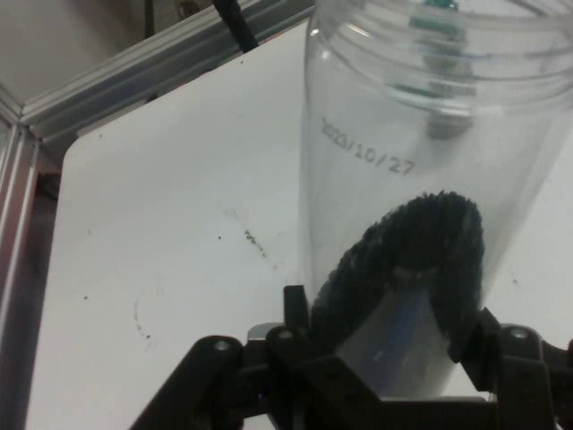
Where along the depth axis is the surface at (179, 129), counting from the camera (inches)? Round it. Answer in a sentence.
The surface at (179, 129) has a depth from the camera of 24 in.
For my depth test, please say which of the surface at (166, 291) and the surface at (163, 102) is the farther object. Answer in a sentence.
Ranking the surface at (166, 291) and the surface at (163, 102) by depth, the farther comes out as the surface at (163, 102).
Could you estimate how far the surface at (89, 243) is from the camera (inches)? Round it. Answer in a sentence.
Looking through the camera, the surface at (89, 243) is about 21 in away.
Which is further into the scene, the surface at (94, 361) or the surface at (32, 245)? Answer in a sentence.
As for the surface at (94, 361) and the surface at (32, 245), the farther away is the surface at (32, 245).
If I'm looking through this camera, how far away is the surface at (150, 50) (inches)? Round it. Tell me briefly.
The depth of the surface at (150, 50) is 33 in.
